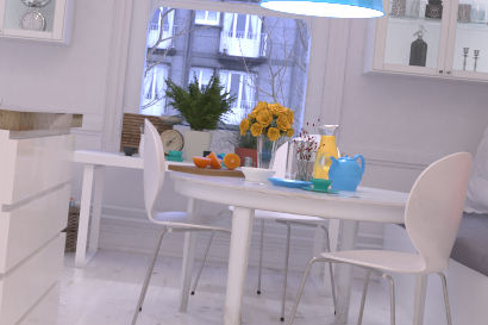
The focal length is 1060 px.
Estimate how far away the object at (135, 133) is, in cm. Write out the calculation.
Edge pixels: (121, 125), (172, 125)
Actual span ≈ 30.3 cm
Apparent span = 172 - 121 = 51 px
Distance = focal length * actual span / apparent span = 1060 * 30.3 / 51 = 629.8 cm
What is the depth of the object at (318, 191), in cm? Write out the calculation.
Edge pixels: (301, 188), (338, 192)
Actual span ≈ 14.6 cm
Apparent span = sqrt((338 - 301)^2 + (192 - 188)^2) = 37 px
Distance = focal length * actual span / apparent span = 1060 * 14.6 / 37 = 418.3 cm
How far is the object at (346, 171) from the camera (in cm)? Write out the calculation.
Edge pixels: (329, 168), (365, 168)
Actual span ≈ 15.2 cm
Apparent span = 365 - 329 = 36 px
Distance = focal length * actual span / apparent span = 1060 * 15.2 / 36 = 447.6 cm
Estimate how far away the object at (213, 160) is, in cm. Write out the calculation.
Edge pixels: (192, 159), (240, 161)
Actual span ≈ 21.1 cm
Apparent span = sqrt((240 - 192)^2 + (161 - 159)^2) = 48 px
Distance = focal length * actual span / apparent span = 1060 * 21.1 / 48 = 466.0 cm
